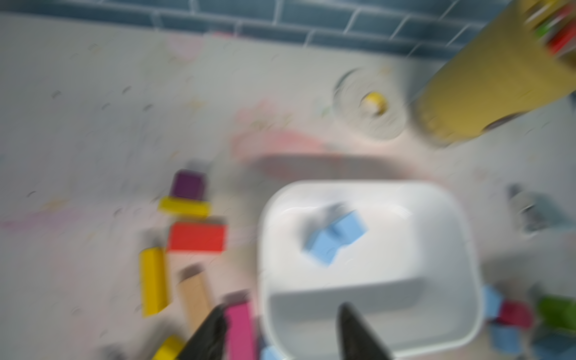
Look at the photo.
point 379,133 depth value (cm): 34
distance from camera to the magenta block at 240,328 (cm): 23
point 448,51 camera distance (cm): 41
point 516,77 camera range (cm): 22
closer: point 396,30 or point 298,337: point 298,337
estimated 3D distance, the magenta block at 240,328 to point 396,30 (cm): 49
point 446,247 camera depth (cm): 27
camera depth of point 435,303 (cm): 27
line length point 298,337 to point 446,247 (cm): 23
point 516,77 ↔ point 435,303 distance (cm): 26
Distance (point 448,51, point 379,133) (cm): 26
